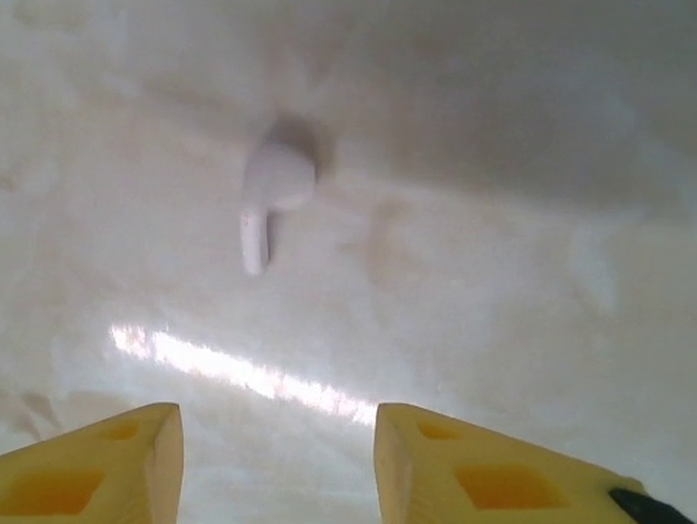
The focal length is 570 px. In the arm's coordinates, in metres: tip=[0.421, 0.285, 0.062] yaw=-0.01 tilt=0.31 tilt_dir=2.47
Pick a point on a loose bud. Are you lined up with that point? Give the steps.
Loose bud: pixel (276, 190)
Spot straight below the gripper: (327, 307)
Error right in the image ≈ -0.012 m
Error up in the image ≈ 0.029 m
Image right, in the arm's axes = (cos(yaw), sin(yaw)) = (cos(-0.01), sin(-0.01)) = (1.000, -0.010)
Image up, in the arm's axes = (-sin(yaw), cos(yaw)) = (0.010, 1.000)
Move = error right * image right + error up * image up = -0.012 * (1.000, -0.010) + 0.029 * (0.010, 1.000) = (-0.012, 0.029) m
New position = tip + move = (0.421, 0.285) + (-0.012, 0.029) = (0.409, 0.314) m
Distance to move = sqrt((-0.012)^2 + 0.029^2) = 0.031 m
Lined up (within 0.02 m)? 0.031 >= 0.02, so no
